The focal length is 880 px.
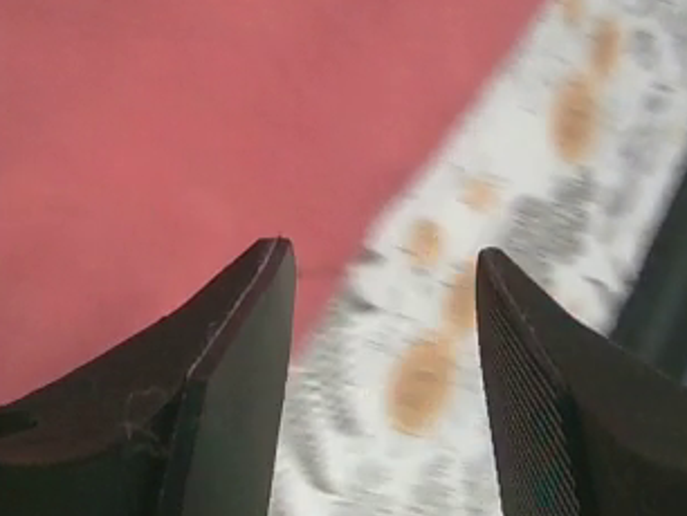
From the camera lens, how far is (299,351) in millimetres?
302

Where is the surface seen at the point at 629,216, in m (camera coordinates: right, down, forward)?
(0.153, -0.022, 0.463)

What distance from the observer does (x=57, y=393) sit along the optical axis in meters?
0.088

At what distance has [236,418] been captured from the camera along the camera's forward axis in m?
0.104

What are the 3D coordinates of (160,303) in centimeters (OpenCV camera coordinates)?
(-5.2, 1.2, 25.6)

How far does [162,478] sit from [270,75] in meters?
0.209

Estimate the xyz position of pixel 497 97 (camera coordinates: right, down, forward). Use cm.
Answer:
(6.4, -6.7, 35.9)

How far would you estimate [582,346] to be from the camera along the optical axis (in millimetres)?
99

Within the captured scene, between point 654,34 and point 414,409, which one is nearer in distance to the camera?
point 414,409

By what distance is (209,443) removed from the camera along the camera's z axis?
9.0 cm

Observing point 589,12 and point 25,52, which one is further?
point 589,12

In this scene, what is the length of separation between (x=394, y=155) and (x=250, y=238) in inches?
2.62

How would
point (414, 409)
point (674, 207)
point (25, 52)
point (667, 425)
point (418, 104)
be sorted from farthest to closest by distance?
point (674, 207) > point (414, 409) > point (418, 104) > point (25, 52) > point (667, 425)

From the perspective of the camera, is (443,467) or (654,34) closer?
(443,467)

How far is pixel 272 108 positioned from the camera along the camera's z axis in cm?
27.2

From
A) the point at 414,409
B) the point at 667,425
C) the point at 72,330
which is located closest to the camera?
the point at 667,425

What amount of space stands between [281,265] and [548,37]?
10.87 inches

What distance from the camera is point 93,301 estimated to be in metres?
0.242

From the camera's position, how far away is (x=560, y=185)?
1.336 ft

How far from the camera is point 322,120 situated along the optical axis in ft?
0.938

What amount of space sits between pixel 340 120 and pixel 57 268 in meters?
0.105

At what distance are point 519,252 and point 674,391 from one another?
0.307 metres

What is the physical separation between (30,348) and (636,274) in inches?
13.57
